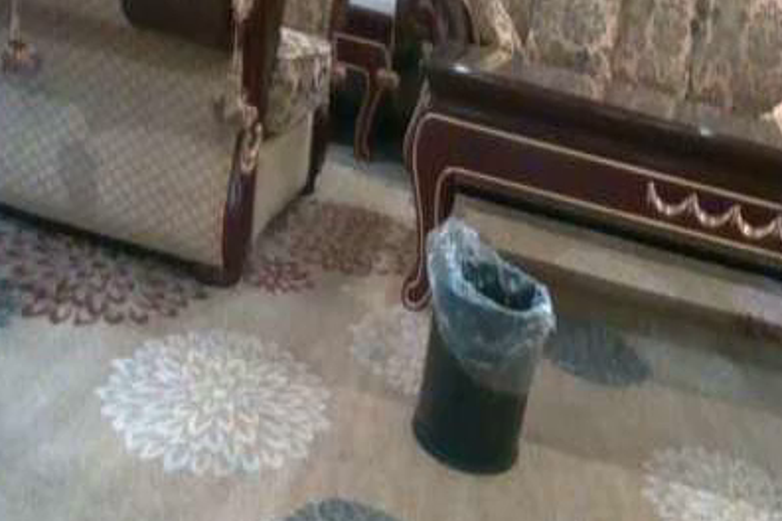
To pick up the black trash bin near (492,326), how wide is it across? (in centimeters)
21.3 cm, roughly.
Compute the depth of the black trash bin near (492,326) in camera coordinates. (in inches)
Estimated at 46.5 in.
